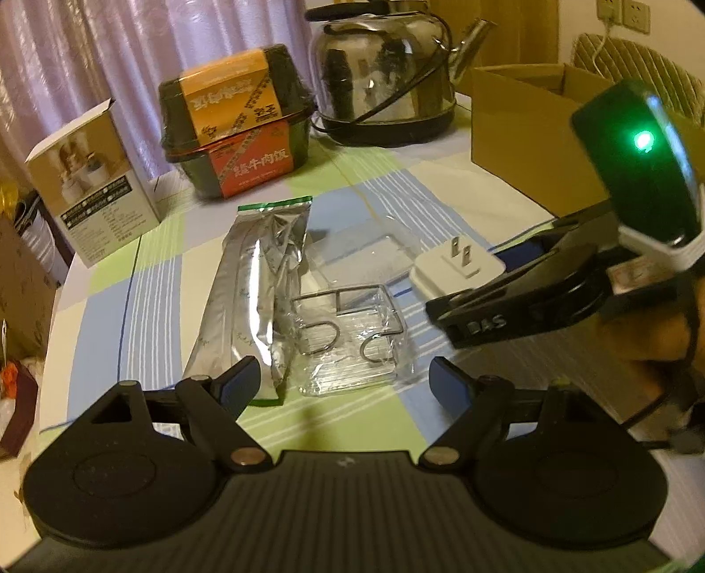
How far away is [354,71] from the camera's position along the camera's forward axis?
37.6cm

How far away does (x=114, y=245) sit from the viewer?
0.367 metres

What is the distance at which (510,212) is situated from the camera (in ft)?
1.040

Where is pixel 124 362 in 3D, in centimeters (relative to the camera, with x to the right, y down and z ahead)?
(-21.1, 7.1, 24.8)

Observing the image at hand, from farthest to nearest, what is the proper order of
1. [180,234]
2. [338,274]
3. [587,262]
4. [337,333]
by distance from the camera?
[180,234]
[338,274]
[337,333]
[587,262]

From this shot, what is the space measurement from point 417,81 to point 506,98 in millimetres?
134

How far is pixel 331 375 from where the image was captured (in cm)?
22.3

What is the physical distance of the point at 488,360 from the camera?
213 millimetres

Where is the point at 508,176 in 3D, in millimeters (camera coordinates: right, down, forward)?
(185, -129, 345)

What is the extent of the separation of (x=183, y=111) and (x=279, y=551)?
1.308 ft

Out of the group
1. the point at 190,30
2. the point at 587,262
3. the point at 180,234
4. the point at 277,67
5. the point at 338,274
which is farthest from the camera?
the point at 190,30

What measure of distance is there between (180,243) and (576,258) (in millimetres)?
388

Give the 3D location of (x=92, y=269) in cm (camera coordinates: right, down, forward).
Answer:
(-35.8, -2.2, 35.2)

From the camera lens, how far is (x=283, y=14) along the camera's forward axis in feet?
3.218

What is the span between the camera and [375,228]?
0.324m

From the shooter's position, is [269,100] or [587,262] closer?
[587,262]

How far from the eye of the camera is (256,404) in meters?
0.214

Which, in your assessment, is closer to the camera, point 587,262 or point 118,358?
point 587,262

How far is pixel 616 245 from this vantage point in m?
0.095

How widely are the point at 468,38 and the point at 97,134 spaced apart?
494 mm

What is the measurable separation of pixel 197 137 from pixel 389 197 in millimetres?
232

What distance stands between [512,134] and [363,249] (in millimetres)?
211

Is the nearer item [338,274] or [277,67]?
[338,274]
